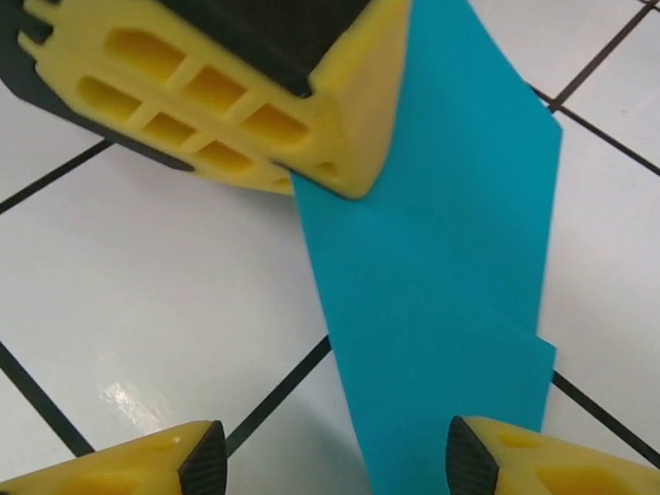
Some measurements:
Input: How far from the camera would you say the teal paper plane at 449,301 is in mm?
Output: Approximately 115 mm.
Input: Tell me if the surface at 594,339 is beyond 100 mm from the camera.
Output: Yes.
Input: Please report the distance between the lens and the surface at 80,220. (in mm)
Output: The camera is 144 mm from the surface at 80,220.
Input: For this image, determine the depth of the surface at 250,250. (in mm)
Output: Approximately 146 mm.
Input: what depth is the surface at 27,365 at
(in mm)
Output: The surface at 27,365 sits about 121 mm away.
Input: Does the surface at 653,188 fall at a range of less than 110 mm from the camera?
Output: No.
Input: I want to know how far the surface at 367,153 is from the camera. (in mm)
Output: Approximately 94 mm.
